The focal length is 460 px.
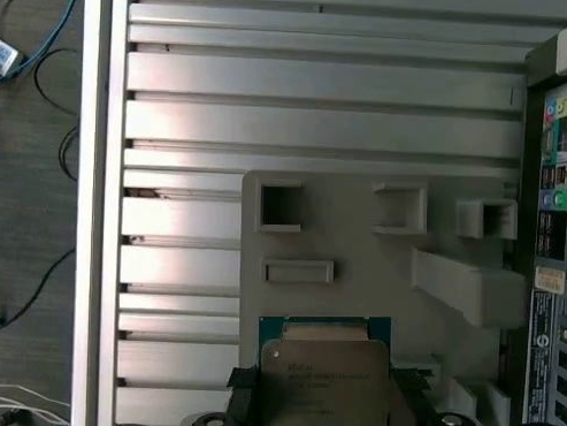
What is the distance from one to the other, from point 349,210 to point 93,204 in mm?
209

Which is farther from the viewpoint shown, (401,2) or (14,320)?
(14,320)

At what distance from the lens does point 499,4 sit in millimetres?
370

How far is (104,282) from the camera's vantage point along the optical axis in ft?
1.240

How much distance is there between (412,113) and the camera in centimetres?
37.6

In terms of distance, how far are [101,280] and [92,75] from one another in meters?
0.168

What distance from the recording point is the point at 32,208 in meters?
1.192

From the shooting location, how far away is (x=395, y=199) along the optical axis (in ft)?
1.213

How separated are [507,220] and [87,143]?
0.336 meters

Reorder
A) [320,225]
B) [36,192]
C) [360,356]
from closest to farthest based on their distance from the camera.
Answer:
[360,356] < [320,225] < [36,192]

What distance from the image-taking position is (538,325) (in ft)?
1.183

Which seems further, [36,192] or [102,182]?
[36,192]

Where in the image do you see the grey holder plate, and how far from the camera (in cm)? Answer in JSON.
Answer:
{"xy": [343, 236], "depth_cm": 37.1}

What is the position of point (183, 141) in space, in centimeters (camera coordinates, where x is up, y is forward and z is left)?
(5.9, 37.6, 8.2)

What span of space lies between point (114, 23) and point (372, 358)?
345mm

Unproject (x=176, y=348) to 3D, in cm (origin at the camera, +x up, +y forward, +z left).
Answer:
(-11.2, 38.1, 8.9)

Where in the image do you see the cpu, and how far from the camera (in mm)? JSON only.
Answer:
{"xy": [323, 389], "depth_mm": 145}

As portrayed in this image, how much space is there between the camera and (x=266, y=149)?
378 mm

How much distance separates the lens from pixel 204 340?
381 mm
